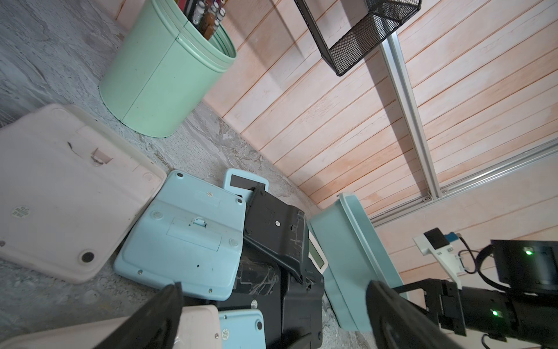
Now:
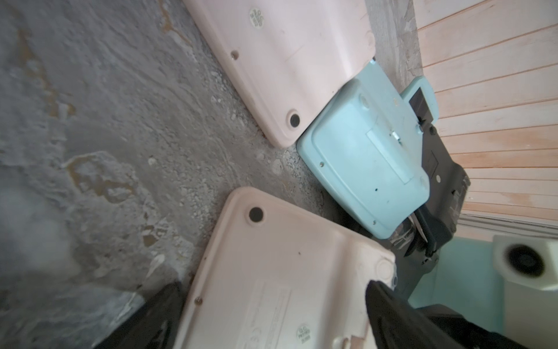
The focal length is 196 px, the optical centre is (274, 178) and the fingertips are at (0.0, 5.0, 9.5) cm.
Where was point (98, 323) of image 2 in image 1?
out of view
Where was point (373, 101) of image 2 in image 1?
[173, 208]
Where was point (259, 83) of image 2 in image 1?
[36, 250]
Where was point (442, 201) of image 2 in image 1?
[284, 238]
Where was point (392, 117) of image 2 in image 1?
[203, 207]
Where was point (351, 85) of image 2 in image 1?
[147, 207]
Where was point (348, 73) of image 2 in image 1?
[143, 200]
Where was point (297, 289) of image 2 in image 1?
out of view
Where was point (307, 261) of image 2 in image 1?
out of view
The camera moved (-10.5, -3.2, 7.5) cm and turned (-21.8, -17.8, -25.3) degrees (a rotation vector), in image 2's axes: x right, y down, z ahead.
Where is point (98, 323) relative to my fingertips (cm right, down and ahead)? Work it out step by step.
In image 1: out of view, so can't triangulate
Depth ~ 7.7 cm
Right of the camera ~ -6.9 cm
Down from the camera ~ 5.3 cm
Offset = (right, down, depth) - fingertips = (-6.9, 5.3, 7.7) - (0.0, 5.0, 9.5) = (-6.9, 0.3, -1.8) cm
Between the fingers? no
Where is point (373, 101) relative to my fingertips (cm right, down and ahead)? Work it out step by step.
In image 1: (173, 208)
Lens distortion: small
Without the rotation = (173, 208) rotated by (21.8, 17.8, 25.3) degrees = (250, 104)
Disparity in x = 250 - 373 = -123 px
Pixels from centre = 250 - 274 = -24 px
Depth = (focal length * move right - pixels from centre * move ahead) / disparity = (196 * (-10.5) - (-24) * 7.5) / (-123) = (-2058 - (-180)) / (-123) = -1878 / (-123) = 15.3 cm
Right of the camera ~ 7.8 cm
Down from the camera ~ -5.6 cm
Offset = (right, down, depth) - fingertips = (7.8, -5.6, 15.3) - (0.0, 5.0, 9.5) = (7.8, -10.6, 5.8) cm
Between the fingers? no
